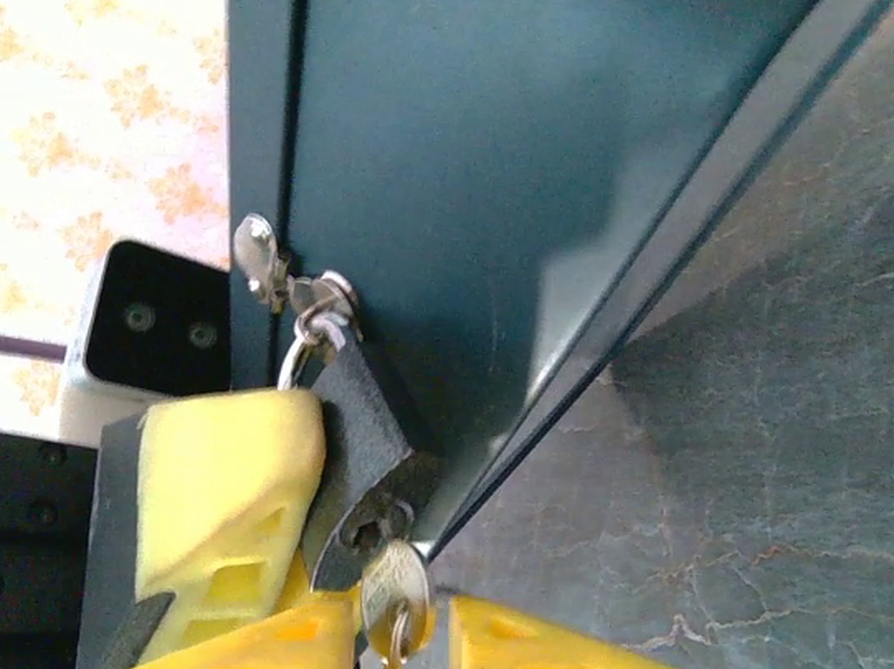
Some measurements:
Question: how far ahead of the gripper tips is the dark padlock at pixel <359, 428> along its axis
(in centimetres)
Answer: 1.7 centimetres

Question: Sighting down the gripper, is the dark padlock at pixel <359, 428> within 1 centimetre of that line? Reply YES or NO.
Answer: NO

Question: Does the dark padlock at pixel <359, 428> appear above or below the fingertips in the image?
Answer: above

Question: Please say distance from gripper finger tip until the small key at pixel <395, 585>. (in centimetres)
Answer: 0.6 centimetres

